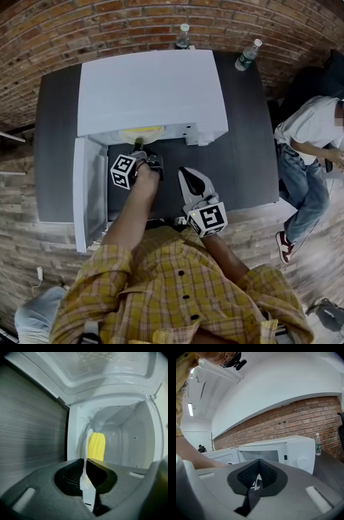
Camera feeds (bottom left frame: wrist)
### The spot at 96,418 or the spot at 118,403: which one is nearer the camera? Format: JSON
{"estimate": "spot at 118,403"}

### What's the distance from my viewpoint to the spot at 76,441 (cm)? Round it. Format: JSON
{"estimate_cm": 11}

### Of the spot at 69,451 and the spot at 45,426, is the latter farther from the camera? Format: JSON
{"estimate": false}

